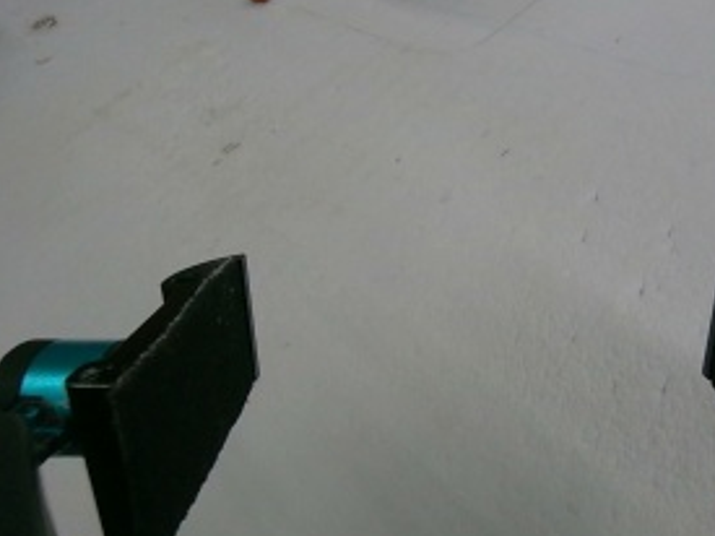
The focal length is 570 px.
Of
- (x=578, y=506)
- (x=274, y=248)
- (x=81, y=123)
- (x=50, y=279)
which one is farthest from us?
(x=81, y=123)

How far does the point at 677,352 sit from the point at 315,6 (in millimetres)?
275

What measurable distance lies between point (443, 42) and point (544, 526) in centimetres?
22.6

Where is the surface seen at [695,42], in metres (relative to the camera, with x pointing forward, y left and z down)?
(0.234, -0.150, -0.100)

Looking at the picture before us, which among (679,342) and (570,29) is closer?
(679,342)

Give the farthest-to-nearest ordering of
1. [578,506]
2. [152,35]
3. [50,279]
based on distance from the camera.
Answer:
[152,35] → [50,279] → [578,506]

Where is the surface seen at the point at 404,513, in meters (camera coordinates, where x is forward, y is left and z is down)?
(0.150, -0.013, 0.066)

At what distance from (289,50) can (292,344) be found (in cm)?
18.4

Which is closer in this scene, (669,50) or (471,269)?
(471,269)

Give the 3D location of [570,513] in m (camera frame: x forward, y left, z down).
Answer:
(0.139, -0.054, 0.063)

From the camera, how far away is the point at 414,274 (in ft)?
0.634

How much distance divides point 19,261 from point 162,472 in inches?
8.58

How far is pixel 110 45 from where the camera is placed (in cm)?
36.3

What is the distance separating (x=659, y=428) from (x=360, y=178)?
0.467 feet

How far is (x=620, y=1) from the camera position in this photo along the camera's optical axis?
0.872 ft

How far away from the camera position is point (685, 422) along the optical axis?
142 mm

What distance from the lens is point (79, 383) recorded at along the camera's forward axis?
0.068 metres

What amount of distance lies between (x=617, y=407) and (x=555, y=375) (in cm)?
1.9

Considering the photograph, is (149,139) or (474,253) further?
(149,139)

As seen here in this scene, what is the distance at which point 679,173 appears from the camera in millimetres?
194

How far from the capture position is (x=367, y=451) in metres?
0.163

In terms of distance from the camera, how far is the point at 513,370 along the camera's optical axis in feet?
0.534

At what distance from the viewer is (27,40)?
1.305 ft
